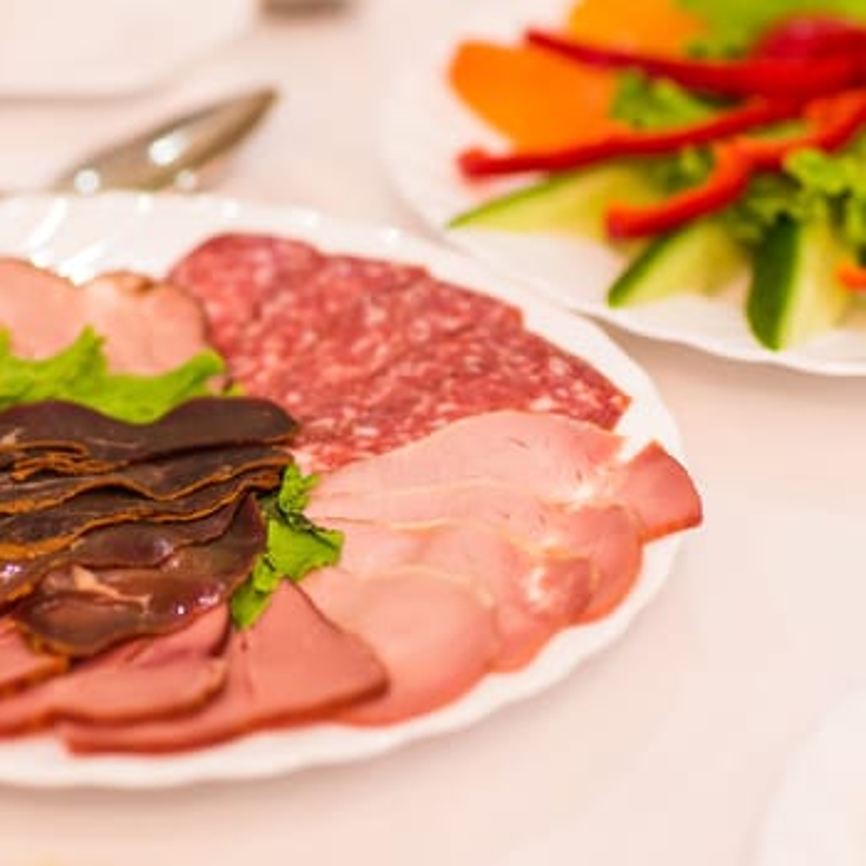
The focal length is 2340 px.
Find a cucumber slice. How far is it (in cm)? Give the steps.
Position in the image: (565, 201)
Opposite edges: (451, 226), (654, 184)
Span in pixels = √((654 - 451)² + (226 - 184)²) = 207 px
Physical span ≈ 5.5 cm
Depth = focal length · physical span / span in pixels = 2340 · 5.5 / 207 = 62.2 cm
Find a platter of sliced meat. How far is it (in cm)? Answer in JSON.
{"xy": [90, 523], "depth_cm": 48.7}
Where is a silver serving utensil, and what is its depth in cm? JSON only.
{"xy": [85, 176], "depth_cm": 65.9}
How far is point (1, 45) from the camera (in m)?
0.737
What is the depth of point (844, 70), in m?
0.637
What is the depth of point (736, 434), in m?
0.563
